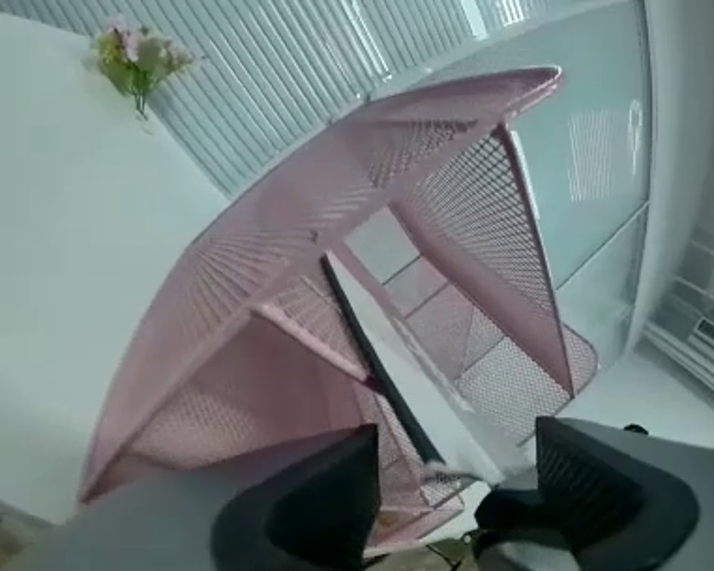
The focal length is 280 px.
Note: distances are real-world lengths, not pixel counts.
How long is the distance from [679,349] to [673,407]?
0.641m

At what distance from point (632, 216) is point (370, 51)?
60.40 inches

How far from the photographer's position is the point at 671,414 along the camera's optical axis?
1.546 meters

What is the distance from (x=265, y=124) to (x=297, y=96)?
8.6 centimetres

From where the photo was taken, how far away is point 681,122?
71.8 centimetres

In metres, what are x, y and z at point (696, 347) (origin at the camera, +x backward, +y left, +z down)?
(-1.455, -3.250, 0.692)

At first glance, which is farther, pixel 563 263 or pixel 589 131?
pixel 563 263

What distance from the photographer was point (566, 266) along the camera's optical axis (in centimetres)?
105.4

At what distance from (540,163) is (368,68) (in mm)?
620

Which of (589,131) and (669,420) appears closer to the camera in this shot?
(589,131)

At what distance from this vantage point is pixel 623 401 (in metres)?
1.975

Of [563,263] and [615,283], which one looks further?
[615,283]

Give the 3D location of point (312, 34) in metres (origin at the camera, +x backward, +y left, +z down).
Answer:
(-0.476, 0.126, -0.494)

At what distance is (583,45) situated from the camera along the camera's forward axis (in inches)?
20.85

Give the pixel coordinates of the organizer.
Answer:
(223,341)

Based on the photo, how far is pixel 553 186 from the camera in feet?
2.625

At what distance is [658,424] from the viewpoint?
1603 millimetres

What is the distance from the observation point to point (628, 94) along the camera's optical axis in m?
0.637
